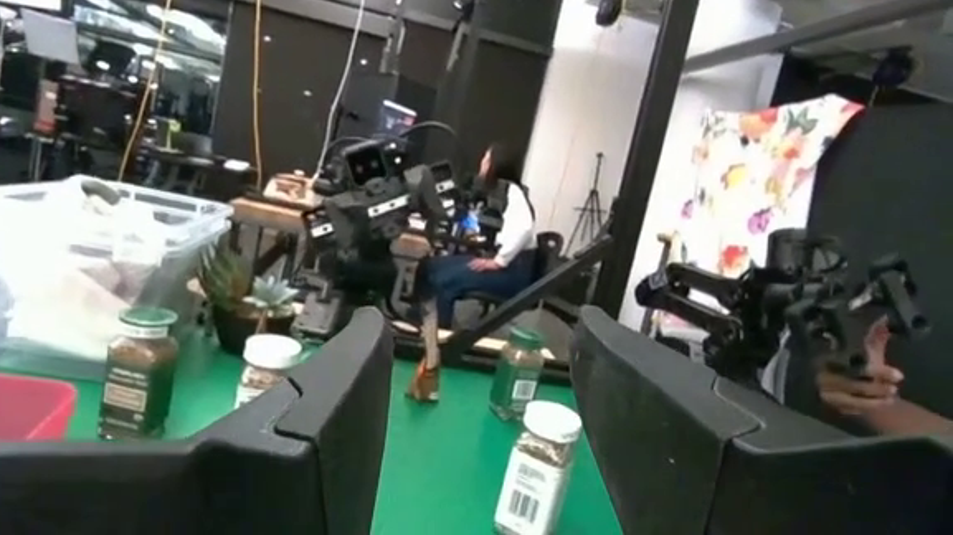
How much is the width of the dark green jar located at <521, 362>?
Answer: The estimated width of the dark green jar located at <521, 362> is 51 mm.
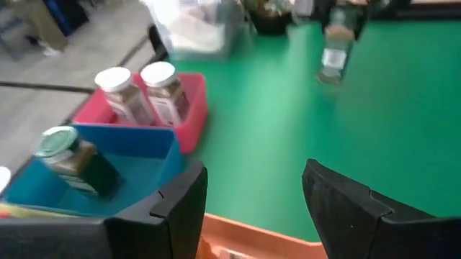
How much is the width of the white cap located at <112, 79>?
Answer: The estimated width of the white cap located at <112, 79> is 50 mm.
